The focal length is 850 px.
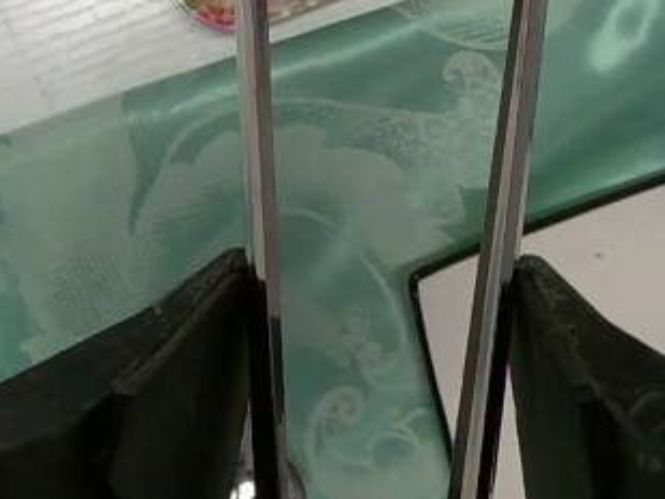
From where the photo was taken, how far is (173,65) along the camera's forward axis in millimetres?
289

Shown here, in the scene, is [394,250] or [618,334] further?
[394,250]

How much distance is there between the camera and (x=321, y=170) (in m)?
0.302

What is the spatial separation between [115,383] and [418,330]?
228 millimetres

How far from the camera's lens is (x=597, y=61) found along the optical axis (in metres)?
0.303

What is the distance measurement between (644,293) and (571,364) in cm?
25.4

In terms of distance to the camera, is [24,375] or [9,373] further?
[9,373]

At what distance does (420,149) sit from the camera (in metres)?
0.304

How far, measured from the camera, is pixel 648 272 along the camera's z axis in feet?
1.066

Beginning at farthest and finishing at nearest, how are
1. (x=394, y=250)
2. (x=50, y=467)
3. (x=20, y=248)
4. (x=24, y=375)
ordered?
(x=394, y=250) → (x=20, y=248) → (x=24, y=375) → (x=50, y=467)

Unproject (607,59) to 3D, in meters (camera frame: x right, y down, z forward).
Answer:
(0.103, -0.071, 0.304)

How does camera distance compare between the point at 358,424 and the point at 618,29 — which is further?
the point at 358,424

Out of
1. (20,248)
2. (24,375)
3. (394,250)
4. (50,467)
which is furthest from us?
(394,250)

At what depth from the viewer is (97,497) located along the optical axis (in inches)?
3.11

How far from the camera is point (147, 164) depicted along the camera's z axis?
290 millimetres

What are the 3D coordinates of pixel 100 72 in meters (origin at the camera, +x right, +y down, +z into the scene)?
(-0.077, -0.060, 0.287)

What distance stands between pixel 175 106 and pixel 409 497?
182mm

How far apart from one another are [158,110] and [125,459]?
21.5 centimetres

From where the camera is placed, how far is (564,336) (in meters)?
0.101

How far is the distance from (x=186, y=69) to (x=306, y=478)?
162 mm

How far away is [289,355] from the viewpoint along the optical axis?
1.053 feet

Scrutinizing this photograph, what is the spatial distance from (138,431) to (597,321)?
5.6 cm

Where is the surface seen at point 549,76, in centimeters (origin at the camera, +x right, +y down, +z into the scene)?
(8.0, -6.4, 30.2)
